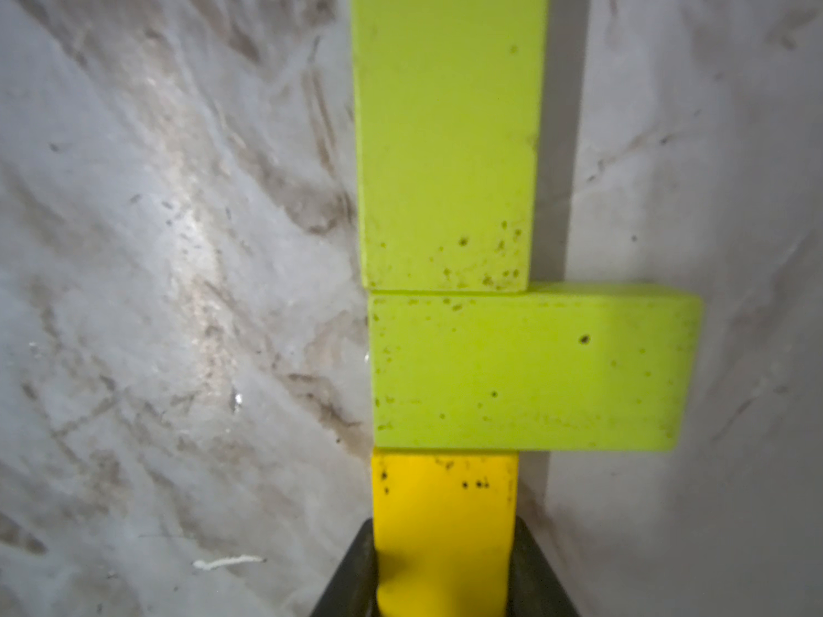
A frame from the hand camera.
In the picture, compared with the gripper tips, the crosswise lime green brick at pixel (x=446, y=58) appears higher.
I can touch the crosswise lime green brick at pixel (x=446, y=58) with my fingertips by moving 0.0 cm left, 9.7 cm up and 0.4 cm forward.
